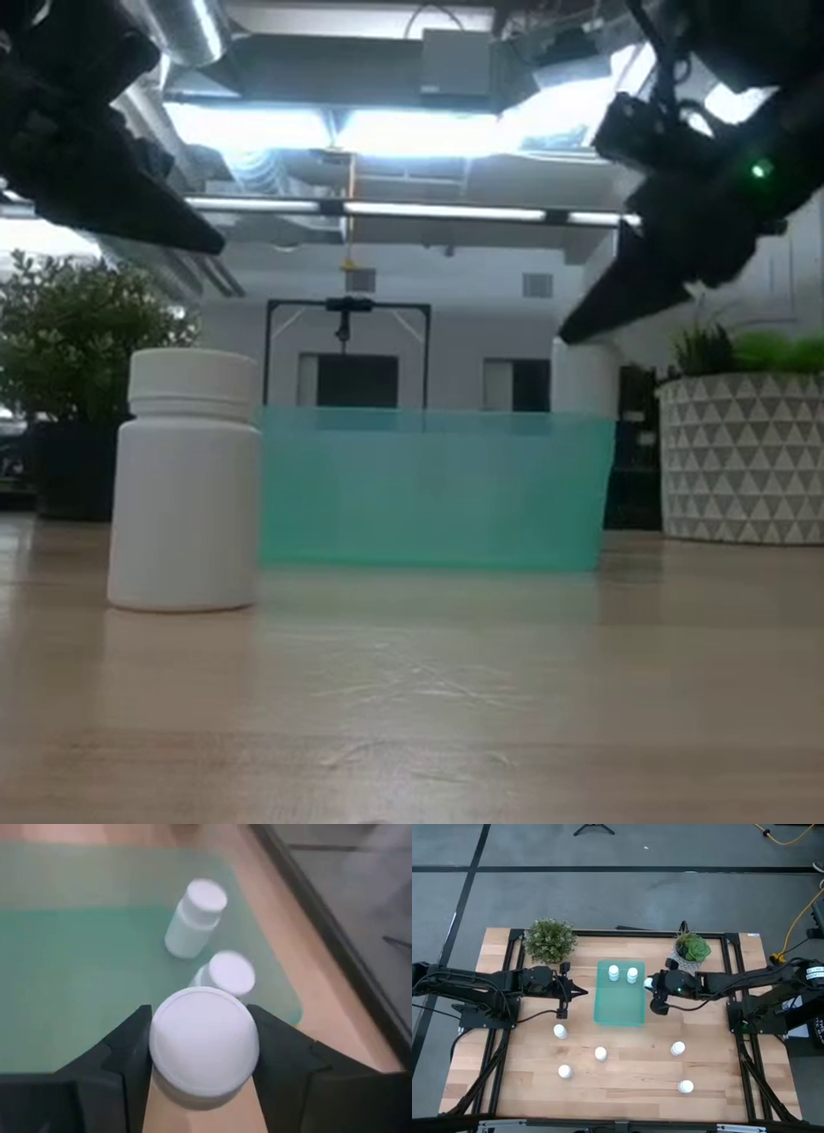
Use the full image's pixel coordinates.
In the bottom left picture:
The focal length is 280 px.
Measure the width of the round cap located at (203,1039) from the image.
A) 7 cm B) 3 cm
B) 3 cm
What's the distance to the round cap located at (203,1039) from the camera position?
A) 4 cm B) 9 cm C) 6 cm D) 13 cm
B) 9 cm
